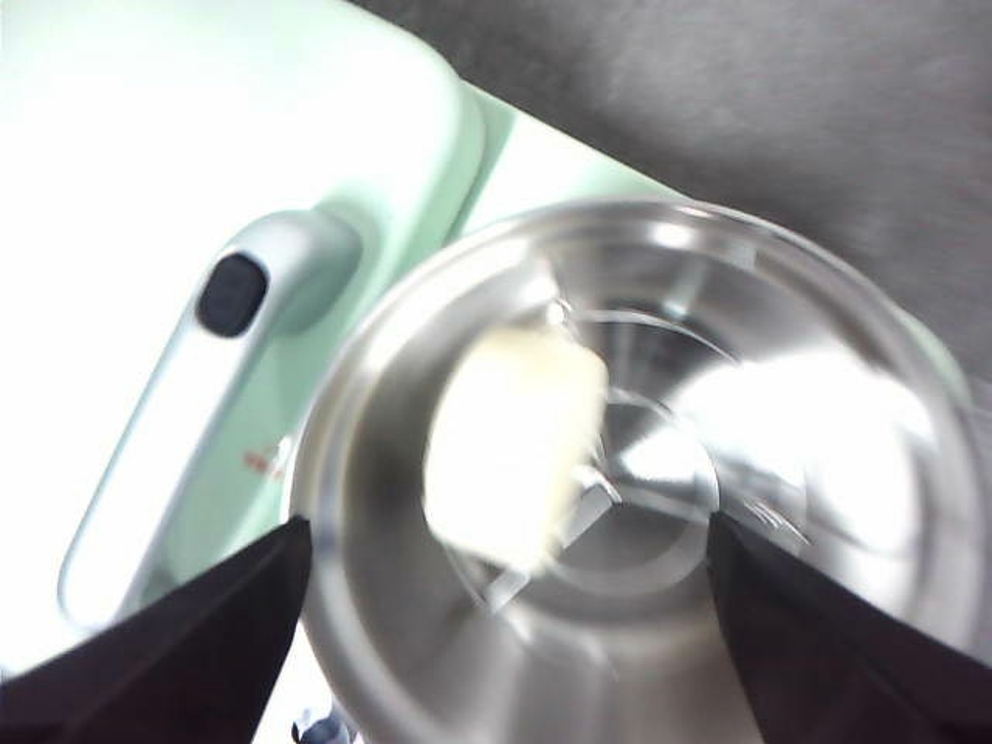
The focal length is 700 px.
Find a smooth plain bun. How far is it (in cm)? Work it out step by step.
Pixel: (512, 442)
Edges: (466, 552), (557, 326)
Size in pixels = √((557 − 466)² + (552 − 326)²) = 244 px
Physical size ≈ 6.6 cm
Depth = focal length × physical size ÷ size in pixels = 700 × 6.6 ÷ 244 = 18.9 cm
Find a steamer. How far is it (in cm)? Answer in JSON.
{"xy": [620, 482], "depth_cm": 20.3}
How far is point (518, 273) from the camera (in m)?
0.163
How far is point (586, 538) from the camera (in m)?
0.205
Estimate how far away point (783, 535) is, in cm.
18.0
